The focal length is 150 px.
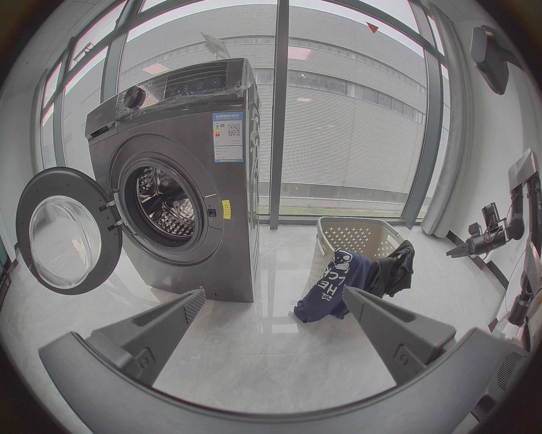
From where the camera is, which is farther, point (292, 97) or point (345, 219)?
point (292, 97)

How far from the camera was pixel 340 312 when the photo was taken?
495 mm

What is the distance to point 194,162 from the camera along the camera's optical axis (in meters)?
0.320

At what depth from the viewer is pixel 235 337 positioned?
47.3 centimetres

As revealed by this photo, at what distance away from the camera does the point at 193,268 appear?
491 mm

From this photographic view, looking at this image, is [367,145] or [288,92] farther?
[367,145]

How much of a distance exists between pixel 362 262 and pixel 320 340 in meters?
0.372

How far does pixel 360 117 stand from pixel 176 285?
1.611m

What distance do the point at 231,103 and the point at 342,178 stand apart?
113.4cm

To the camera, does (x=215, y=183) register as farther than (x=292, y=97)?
No

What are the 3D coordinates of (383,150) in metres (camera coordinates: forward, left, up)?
(1.017, -0.984, 0.582)

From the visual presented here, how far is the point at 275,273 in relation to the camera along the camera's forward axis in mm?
789

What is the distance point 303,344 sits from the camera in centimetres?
45.3

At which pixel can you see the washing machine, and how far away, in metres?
(186, 186), 0.349 metres

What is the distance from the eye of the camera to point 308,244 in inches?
40.36

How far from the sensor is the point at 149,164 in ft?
1.028

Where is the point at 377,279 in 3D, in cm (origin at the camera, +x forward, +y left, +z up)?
(40.5, -36.1, -21.3)

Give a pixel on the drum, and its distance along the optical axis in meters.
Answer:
(163, 207), 0.673 meters

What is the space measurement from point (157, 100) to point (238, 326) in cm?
79.3
